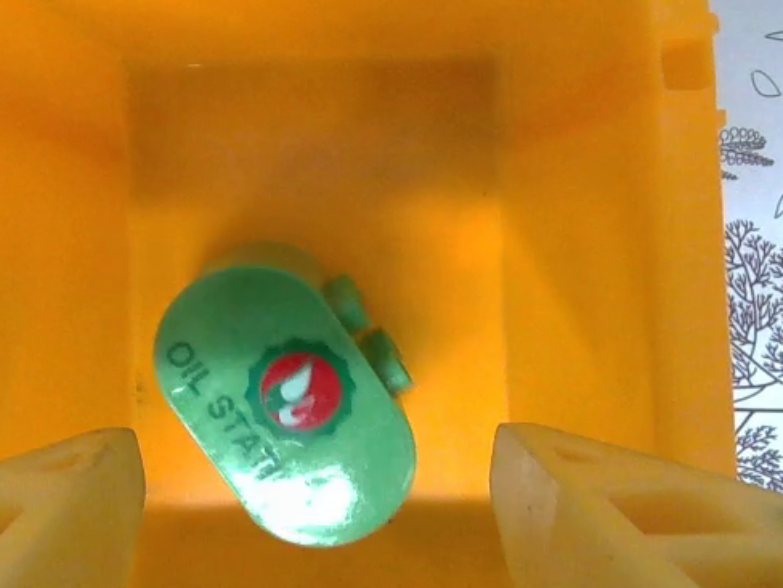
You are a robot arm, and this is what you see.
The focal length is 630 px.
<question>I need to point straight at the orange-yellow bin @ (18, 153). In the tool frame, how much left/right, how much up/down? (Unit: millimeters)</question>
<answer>It's 53 mm left and 35 mm up in the gripper's frame.</answer>
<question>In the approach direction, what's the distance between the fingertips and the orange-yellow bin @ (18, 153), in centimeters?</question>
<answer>Approx. 3.7 cm.</answer>
